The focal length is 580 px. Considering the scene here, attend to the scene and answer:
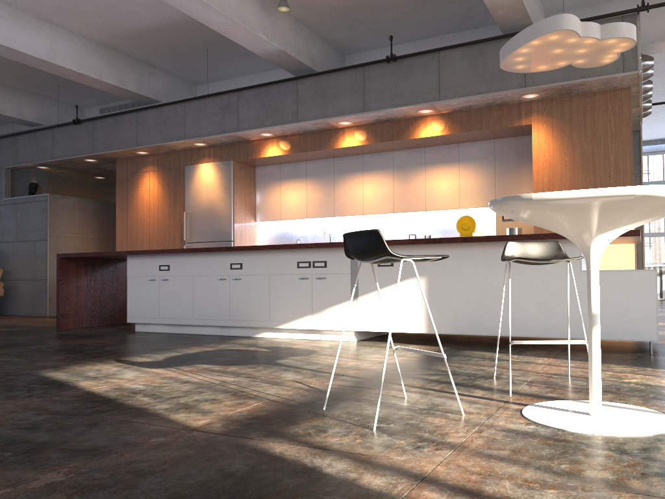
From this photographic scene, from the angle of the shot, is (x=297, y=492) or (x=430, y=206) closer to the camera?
(x=297, y=492)

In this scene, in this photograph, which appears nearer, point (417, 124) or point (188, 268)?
point (188, 268)

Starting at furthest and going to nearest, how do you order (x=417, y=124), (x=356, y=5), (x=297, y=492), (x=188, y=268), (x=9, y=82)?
(x=9, y=82) → (x=417, y=124) → (x=356, y=5) → (x=188, y=268) → (x=297, y=492)

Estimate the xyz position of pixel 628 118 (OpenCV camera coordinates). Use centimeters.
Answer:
(303, -160, 641)

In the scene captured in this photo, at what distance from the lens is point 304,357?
14.8 feet

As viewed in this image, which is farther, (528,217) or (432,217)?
(432,217)

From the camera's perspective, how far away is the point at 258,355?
4.66 m

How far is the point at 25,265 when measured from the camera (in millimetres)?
10303

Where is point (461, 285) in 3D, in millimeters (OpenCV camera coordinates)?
(921, 207, 5069)

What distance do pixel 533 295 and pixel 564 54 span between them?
7.53ft

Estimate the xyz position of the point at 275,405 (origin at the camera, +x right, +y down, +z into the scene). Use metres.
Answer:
(-0.40, 0.70, 2.82)

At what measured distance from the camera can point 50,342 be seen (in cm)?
581

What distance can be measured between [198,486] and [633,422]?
176 centimetres

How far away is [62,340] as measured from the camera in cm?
599

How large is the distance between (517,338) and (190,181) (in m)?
5.88

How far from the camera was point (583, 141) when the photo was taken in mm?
6615

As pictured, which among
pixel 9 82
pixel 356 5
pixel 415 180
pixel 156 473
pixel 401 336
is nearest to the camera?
pixel 156 473

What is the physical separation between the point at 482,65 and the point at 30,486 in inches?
246

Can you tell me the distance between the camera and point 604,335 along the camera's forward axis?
14.9 ft

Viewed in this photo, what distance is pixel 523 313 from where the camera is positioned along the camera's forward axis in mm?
4827

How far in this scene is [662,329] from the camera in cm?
645

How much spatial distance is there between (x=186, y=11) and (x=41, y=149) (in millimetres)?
5581

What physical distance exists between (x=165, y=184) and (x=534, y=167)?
232 inches
